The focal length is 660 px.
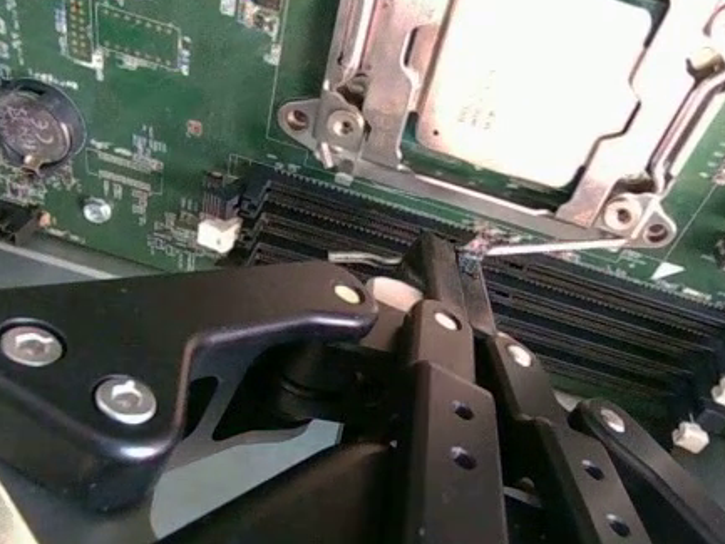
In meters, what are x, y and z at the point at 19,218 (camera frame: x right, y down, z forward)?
(-0.100, -0.016, 0.198)

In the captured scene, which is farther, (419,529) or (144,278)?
(144,278)

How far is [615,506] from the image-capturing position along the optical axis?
0.275 feet

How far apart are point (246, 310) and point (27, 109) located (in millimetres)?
111

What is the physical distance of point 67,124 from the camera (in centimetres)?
17.4

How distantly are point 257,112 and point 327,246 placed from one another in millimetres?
40

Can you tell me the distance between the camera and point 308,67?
0.515 feet

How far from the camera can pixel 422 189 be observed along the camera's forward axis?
0.551ft

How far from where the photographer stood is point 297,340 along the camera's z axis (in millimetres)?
102

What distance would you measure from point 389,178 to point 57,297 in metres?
0.101

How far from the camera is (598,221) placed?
0.160 m

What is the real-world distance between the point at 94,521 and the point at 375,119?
11.0 centimetres

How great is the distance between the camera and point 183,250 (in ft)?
0.652

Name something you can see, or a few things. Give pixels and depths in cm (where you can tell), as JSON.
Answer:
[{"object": "silver window-frame cpu cover", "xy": [369, 44]}, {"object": "thin springy wire locking lever", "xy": [573, 243]}, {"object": "dull silver square cpu", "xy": [531, 69], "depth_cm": 13.9}]

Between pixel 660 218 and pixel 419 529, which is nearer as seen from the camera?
pixel 419 529

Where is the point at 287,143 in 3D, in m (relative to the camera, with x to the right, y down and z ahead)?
(-0.019, -0.032, 0.170)

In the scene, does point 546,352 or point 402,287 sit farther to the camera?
point 546,352

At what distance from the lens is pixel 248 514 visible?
0.069m
